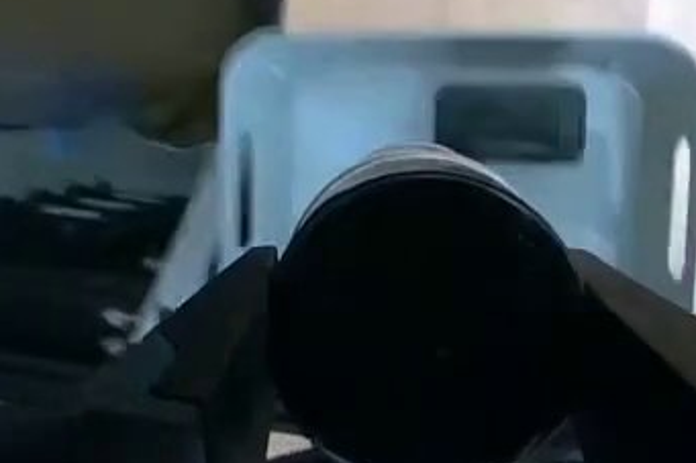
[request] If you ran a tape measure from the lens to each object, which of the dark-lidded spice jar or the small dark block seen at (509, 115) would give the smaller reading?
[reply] The dark-lidded spice jar
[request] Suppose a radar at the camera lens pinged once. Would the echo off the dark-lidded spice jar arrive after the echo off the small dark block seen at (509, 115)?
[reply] No
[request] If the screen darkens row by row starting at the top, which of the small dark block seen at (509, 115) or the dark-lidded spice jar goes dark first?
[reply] The small dark block
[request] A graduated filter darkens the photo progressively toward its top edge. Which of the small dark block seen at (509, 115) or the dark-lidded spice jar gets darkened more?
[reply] The small dark block
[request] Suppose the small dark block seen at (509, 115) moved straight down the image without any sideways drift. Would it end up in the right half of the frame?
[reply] Yes
